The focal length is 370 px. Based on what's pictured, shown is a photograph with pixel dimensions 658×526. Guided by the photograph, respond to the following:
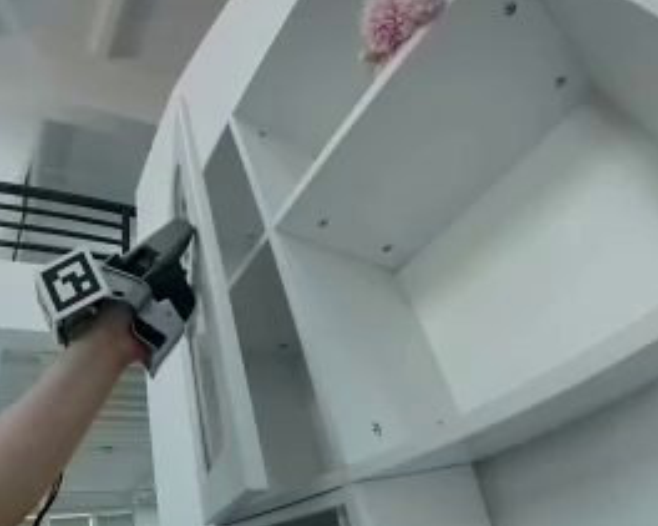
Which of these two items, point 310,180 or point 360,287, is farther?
point 360,287

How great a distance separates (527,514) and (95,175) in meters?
4.26

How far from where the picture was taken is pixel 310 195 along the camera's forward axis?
465 millimetres

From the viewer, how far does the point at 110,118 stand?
325.2 centimetres

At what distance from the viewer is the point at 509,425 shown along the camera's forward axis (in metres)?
0.25

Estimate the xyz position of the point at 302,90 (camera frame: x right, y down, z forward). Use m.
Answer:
(-0.037, -0.310, 0.691)

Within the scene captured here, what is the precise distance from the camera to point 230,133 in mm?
709

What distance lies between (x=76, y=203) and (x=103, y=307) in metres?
2.68

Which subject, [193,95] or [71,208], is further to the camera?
[71,208]

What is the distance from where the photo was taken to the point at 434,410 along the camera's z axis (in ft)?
1.48

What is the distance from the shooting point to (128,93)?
357.0cm

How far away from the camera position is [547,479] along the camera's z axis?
14.60 inches

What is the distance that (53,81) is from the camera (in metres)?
3.12

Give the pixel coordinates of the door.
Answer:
(210, 367)

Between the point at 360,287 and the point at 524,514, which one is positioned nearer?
the point at 524,514

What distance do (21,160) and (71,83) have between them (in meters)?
1.10

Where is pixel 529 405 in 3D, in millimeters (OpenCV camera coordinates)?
(128, 80, 220)

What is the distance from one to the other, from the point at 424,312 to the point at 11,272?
2060 mm
